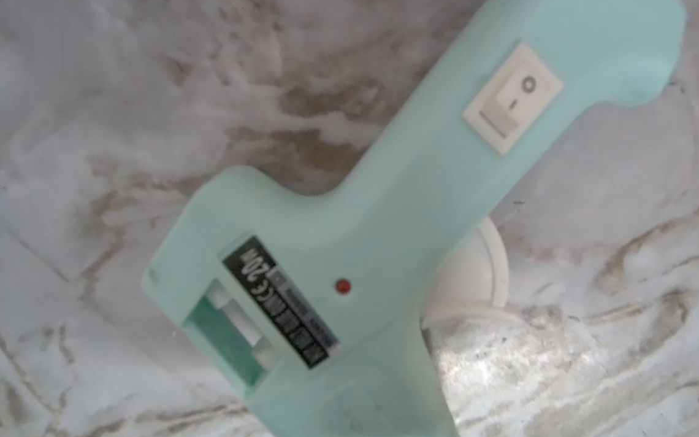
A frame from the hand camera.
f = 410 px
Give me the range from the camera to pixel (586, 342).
around 0.110 meters

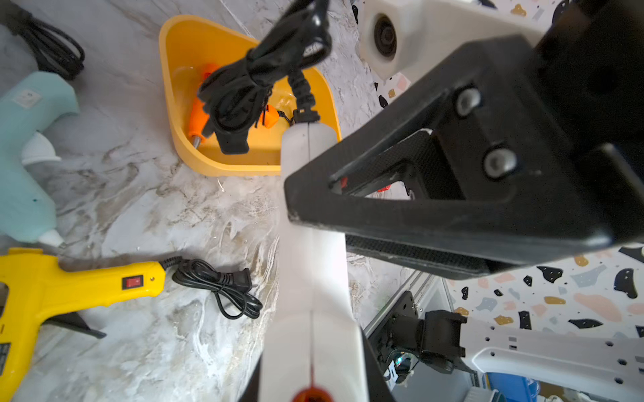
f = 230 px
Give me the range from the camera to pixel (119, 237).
around 0.226 meters

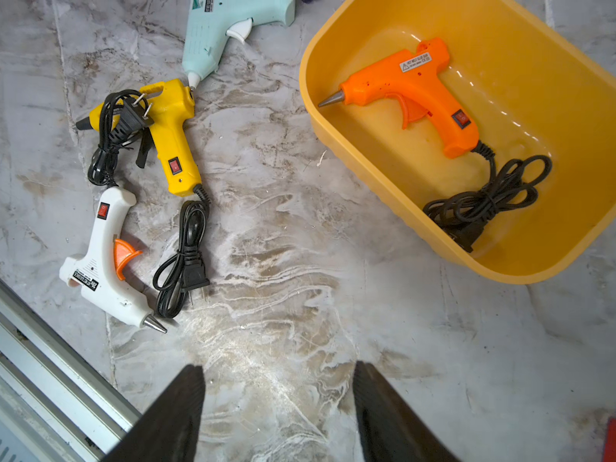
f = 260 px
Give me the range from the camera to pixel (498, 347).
around 0.260 meters

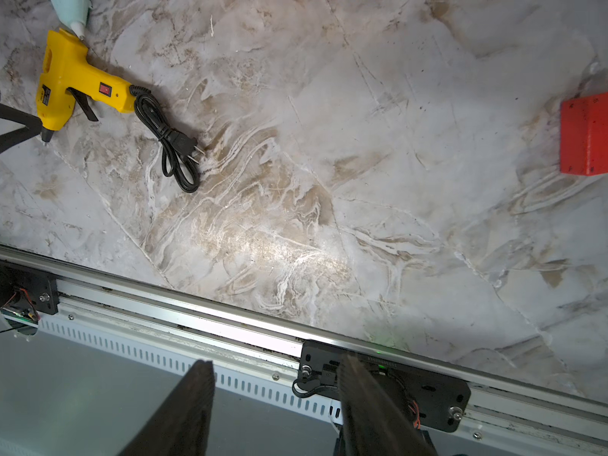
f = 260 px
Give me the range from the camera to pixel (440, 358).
around 0.324 meters

